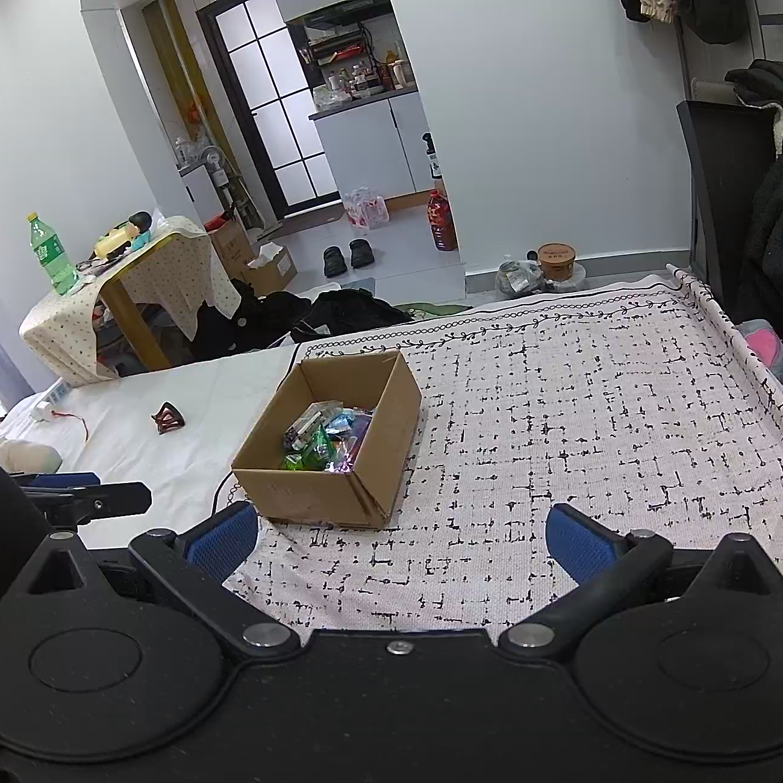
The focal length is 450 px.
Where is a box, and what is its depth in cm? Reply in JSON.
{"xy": [358, 499], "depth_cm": 43.6}
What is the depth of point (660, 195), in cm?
133.0
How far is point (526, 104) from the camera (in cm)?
123.1
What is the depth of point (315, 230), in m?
2.923
